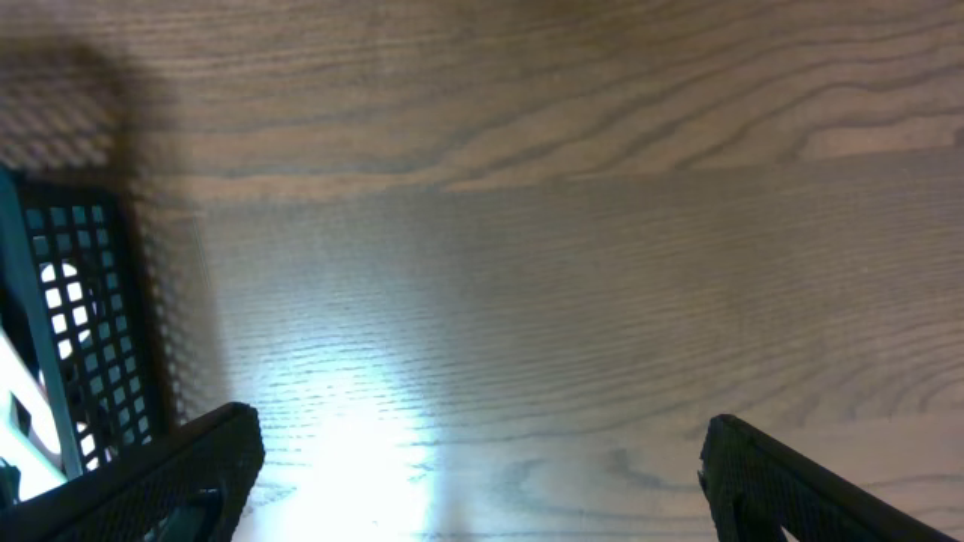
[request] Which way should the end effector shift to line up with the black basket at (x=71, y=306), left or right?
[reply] Left
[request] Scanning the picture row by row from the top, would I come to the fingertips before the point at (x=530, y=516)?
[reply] Yes
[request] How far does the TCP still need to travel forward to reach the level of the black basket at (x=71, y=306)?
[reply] 0.131 meters
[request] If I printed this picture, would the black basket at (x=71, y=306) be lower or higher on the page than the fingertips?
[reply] Higher
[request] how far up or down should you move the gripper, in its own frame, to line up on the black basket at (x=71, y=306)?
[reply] 0.042 meters down
